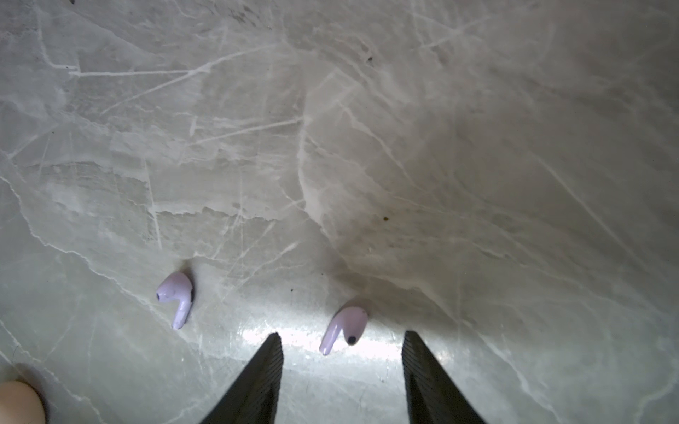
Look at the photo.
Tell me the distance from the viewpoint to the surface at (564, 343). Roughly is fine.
0.11 m.
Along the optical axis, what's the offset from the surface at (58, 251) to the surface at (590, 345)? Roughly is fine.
-0.05 m.
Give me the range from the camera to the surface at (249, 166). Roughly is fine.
0.13 m.
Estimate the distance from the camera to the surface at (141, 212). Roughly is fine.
0.14 m.
